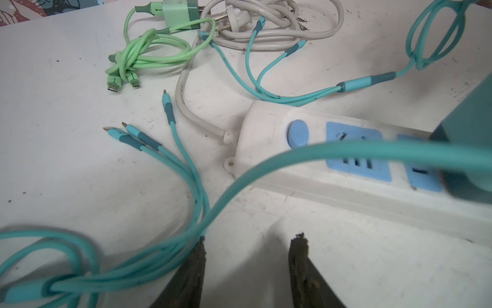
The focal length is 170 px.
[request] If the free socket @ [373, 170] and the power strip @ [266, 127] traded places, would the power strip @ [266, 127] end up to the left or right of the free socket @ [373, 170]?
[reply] right
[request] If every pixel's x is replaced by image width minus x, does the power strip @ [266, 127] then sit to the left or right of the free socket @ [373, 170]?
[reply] right
